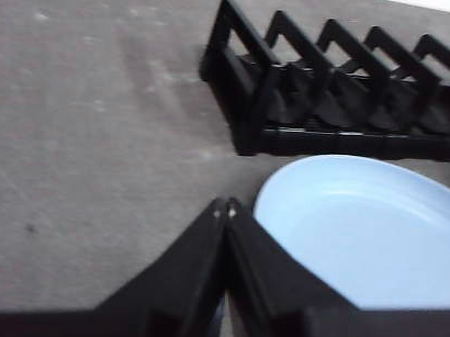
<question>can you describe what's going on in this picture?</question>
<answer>a pale blue plate sits on a grayish-brown surface, with a black slotted rack just behind it. the dark tips of a gripper come in from the bottom edge, close to the plate. the rack's slots look empty.</answer>
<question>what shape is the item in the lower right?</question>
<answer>it's round, though its right side and bottom are cut off by the edges of the photo.</answer>
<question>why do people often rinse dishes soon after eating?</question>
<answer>so the food doesn't dry on and become harder to scrub off.</answer>
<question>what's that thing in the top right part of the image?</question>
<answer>it's a black rack with a row of slanted slots, like a dish rack.</answer>
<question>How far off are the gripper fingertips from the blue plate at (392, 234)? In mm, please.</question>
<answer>237 millimetres</answer>
